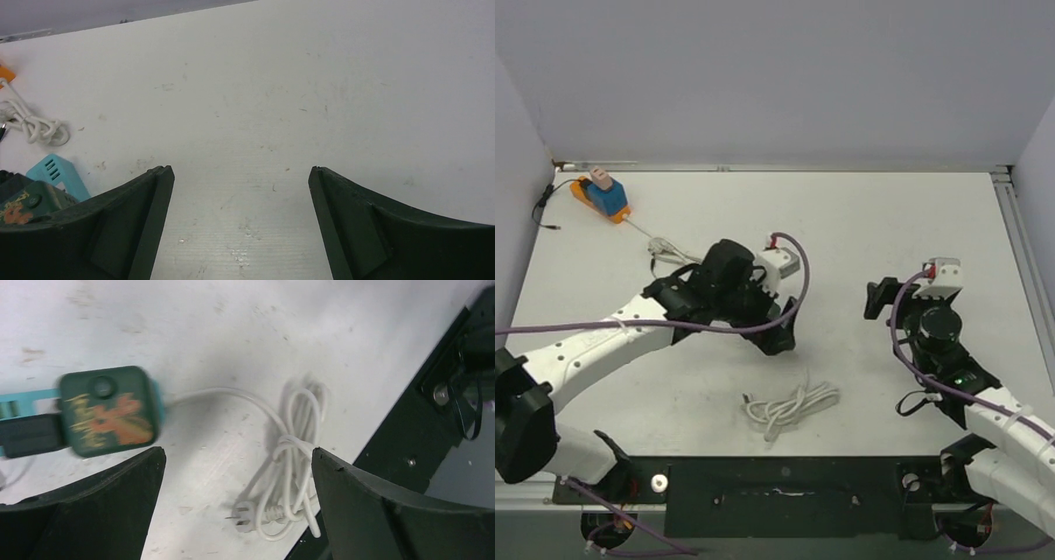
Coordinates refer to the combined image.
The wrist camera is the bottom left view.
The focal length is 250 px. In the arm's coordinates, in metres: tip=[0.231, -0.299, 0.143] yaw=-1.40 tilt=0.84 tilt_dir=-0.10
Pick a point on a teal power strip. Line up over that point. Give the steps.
Teal power strip: at (20, 405)
Going straight down, the gripper lands at: (207, 428)
Error right in the picture ≈ -0.155 m
Error up in the picture ≈ 0.026 m
Picture right, in the arm's axes = (cos(yaw), sin(yaw)) = (cos(-1.40), sin(-1.40)) = (0.170, -0.985)
Picture up, in the arm's axes = (-sin(yaw), cos(yaw)) = (0.985, 0.170)
Move = error right × picture right + error up × picture up = -0.155 × (0.170, -0.985) + 0.026 × (0.985, 0.170) = (-0.001, 0.157) m
New position = tip + move = (0.231, -0.299) + (-0.001, 0.157) = (0.230, -0.142) m
Distance to move = √((-0.001)² + 0.157²) = 0.157 m
Lined up to begin with (within 0.02 m)? 0.157 ≥ 0.02, so no
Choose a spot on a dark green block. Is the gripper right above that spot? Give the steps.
Dark green block: at (108, 411)
Going straight down, the gripper lands at: (207, 428)
Error right in the picture ≈ -0.077 m
Error up in the picture ≈ 0.023 m
Picture right, in the arm's axes = (cos(yaw), sin(yaw)) = (cos(-1.40), sin(-1.40)) = (0.170, -0.985)
Picture up, in the arm's axes = (-sin(yaw), cos(yaw)) = (0.985, 0.170)
Move = error right × picture right + error up × picture up = -0.077 × (0.170, -0.985) + 0.023 × (0.985, 0.170) = (0.010, 0.080) m
New position = tip + move = (0.231, -0.299) + (0.010, 0.080) = (0.241, -0.219) m
Distance to move = √(0.010² + 0.080²) = 0.081 m
Lined up (within 0.02 m)? 0.081 ≥ 0.02, so no
